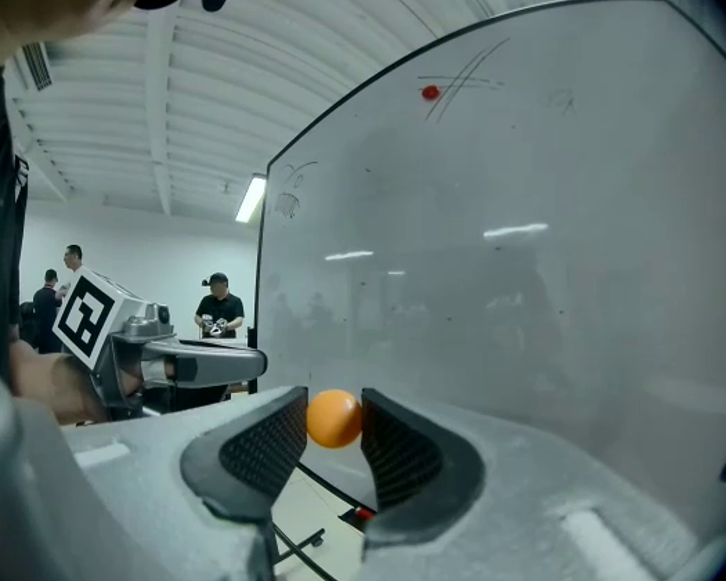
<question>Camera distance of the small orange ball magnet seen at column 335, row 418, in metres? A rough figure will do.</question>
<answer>0.10 metres.</answer>
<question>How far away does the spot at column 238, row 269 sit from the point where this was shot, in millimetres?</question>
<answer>3117 millimetres.</answer>
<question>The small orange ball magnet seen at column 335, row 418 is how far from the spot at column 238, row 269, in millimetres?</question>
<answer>3680 millimetres.</answer>
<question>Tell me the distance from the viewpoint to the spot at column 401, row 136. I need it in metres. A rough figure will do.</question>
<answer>0.31 metres.</answer>
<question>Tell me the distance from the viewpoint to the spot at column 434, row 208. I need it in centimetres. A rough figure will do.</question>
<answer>28 centimetres.</answer>
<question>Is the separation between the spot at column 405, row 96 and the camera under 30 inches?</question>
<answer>Yes.</answer>
